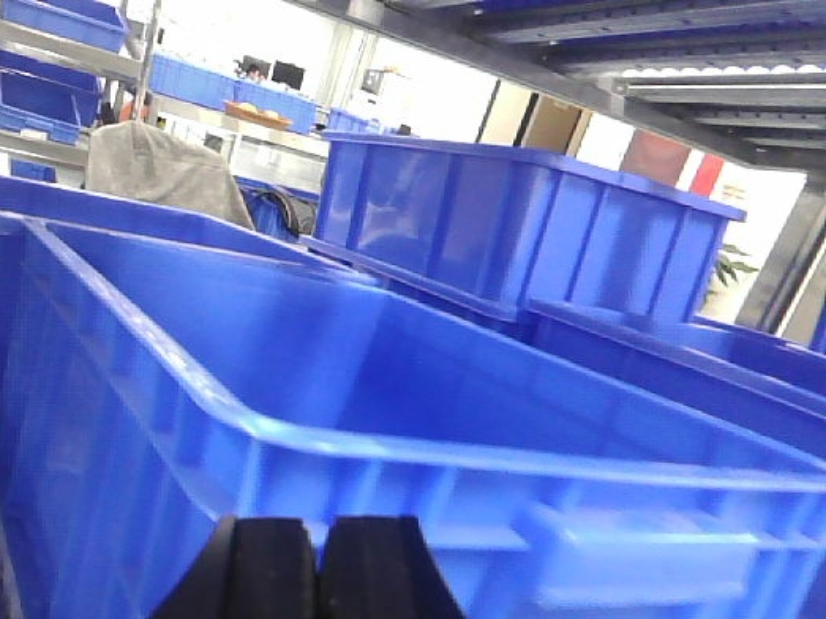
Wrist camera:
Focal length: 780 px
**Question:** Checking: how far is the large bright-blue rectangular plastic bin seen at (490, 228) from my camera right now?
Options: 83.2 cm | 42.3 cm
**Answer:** 83.2 cm

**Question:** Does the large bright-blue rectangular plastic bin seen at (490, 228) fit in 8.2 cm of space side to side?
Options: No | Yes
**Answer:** No

